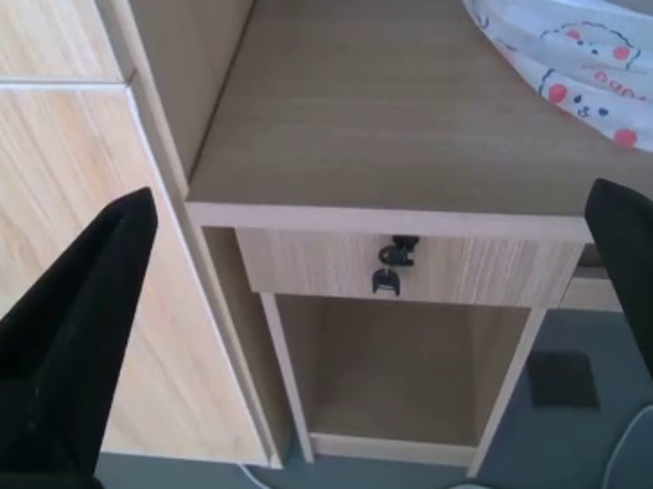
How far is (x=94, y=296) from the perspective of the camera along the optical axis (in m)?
0.097

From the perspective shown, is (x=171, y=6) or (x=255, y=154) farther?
(x=255, y=154)

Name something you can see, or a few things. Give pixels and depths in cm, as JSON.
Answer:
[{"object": "drawer handle", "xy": [390, 262], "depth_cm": 48.5}]

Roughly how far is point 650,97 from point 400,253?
8.63 inches

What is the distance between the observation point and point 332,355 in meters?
0.961

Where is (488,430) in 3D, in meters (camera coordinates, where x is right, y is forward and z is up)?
(0.219, 0.810, -0.251)

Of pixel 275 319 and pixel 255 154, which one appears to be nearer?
pixel 255 154

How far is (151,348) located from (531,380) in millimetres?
684

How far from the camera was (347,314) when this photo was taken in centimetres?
100.0

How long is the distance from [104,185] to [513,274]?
0.340m

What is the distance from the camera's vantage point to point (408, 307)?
100.1 cm

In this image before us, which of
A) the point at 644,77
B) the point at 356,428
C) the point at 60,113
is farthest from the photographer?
the point at 356,428

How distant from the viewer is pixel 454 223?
443mm

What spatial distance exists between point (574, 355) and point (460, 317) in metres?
0.236

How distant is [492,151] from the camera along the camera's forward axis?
18.64 inches

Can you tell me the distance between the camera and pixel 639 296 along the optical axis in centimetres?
11.1

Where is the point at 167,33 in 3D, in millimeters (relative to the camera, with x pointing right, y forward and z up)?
(-110, 400, 147)

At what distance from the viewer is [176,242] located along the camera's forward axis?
0.484m
